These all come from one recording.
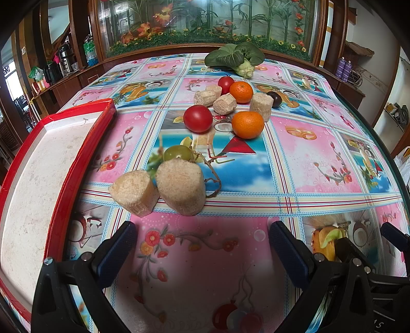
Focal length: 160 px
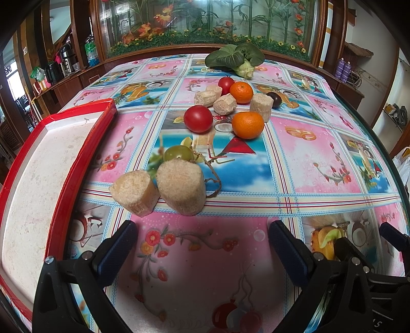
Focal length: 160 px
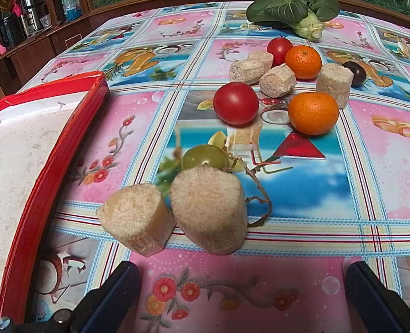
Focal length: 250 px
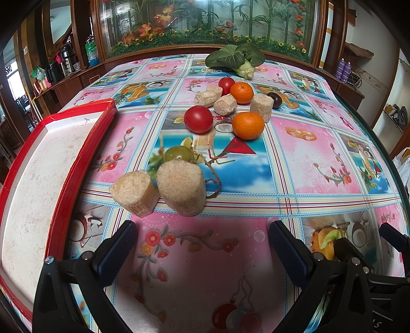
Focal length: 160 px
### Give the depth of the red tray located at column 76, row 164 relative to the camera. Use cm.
11.5

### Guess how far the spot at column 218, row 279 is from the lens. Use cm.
8.9

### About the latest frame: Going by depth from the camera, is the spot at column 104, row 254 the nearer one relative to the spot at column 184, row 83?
yes

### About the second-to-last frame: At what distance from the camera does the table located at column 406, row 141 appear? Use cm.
15.1

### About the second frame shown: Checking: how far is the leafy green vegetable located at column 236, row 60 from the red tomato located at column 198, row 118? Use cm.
24.2

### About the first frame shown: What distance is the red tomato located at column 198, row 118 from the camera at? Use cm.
16.0

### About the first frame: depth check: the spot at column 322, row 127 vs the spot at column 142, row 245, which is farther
spot at column 322, row 127

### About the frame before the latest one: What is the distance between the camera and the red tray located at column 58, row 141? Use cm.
14.7

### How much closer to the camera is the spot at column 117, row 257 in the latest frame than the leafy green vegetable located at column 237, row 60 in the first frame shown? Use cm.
21.6

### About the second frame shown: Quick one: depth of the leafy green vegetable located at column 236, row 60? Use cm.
27.3

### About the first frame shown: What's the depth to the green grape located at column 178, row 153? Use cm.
12.5

